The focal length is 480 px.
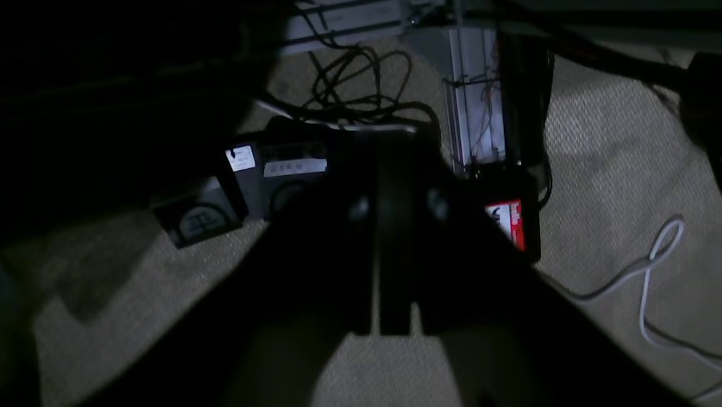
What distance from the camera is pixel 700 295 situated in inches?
33.10

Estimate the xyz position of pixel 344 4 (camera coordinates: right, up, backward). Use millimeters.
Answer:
(-19, 229, -537)

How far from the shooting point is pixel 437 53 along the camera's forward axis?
0.564 m

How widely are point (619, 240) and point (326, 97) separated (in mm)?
541

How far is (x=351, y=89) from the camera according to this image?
0.617 m

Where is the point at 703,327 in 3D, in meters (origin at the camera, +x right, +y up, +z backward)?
(0.634, -0.229, -0.868)

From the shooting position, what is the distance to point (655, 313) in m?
0.847

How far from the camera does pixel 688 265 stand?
815 mm

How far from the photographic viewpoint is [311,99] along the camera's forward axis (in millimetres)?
615

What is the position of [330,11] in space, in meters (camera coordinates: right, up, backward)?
(-0.035, 0.220, -0.538)

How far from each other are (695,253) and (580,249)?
21.9cm

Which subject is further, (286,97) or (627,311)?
(627,311)

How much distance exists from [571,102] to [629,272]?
1.096 ft

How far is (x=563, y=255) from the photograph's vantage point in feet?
2.577

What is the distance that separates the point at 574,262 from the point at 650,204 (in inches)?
6.10

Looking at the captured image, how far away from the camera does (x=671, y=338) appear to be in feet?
2.856

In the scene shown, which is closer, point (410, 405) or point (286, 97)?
point (286, 97)

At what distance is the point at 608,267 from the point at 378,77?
20.34 inches

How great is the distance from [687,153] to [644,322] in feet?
1.040

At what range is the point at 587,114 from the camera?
69.5cm
